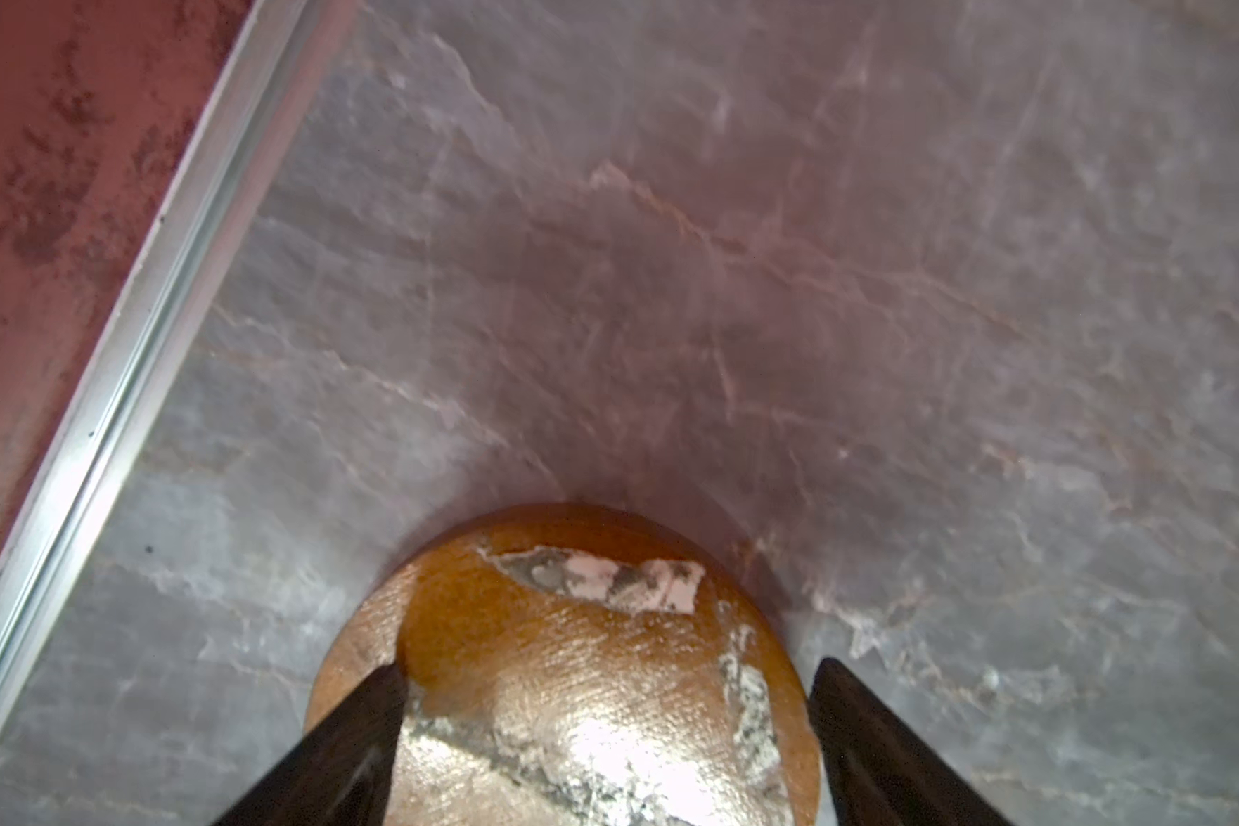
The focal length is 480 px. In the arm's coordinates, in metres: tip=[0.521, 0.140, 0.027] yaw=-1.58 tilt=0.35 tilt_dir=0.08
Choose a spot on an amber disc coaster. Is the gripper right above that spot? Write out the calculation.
Amber disc coaster: pixel (579, 694)
Going straight down, the gripper lands at: (602, 692)
Gap right in the image ≈ -0.004 m
Gap up in the image ≈ 0.001 m
Image right, in the arm's axes = (cos(yaw), sin(yaw)) = (cos(-1.58), sin(-1.58)) = (-0.009, -1.000)
Image up, in the arm's axes = (-sin(yaw), cos(yaw)) = (1.000, -0.009)
Move = gap right × image right + gap up × image up = -0.004 × (-0.009, -1.000) + 0.001 × (1.000, -0.009) = (0.001, 0.004) m
Target = tip + move = (0.521, 0.140) + (0.001, 0.004) = (0.522, 0.144) m
Length of the move = √(0.001² + 0.004²) = 0.004 m
Lined up (within 0.02 m)? 0.004 < 0.02, so yes
